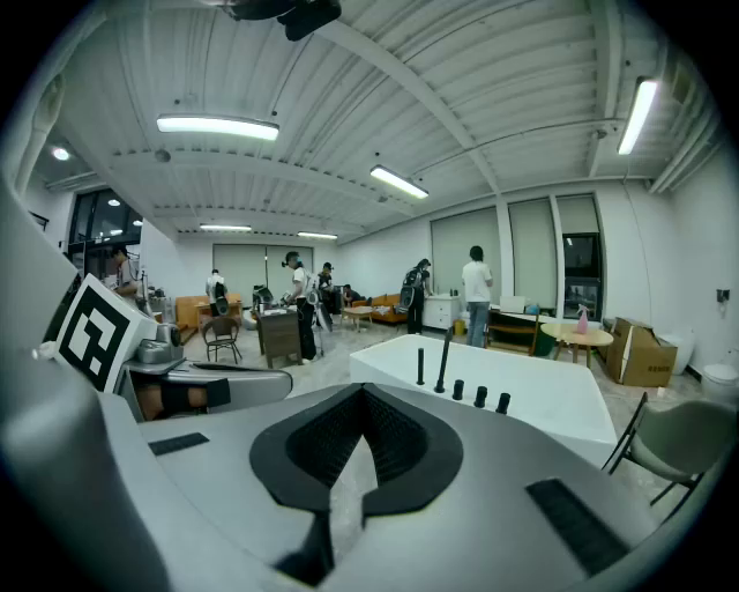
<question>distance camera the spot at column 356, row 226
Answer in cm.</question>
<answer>Around 493.9 cm.</answer>
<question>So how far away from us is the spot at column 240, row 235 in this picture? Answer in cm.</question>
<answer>Around 441.1 cm.</answer>
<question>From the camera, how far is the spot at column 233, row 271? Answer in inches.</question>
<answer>Around 174.1 in.</answer>
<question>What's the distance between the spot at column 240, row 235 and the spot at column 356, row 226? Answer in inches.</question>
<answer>Around 138.1 in.</answer>
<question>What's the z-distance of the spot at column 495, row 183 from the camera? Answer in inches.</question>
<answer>Around 88.4 in.</answer>
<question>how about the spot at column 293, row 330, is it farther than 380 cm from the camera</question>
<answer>No.</answer>
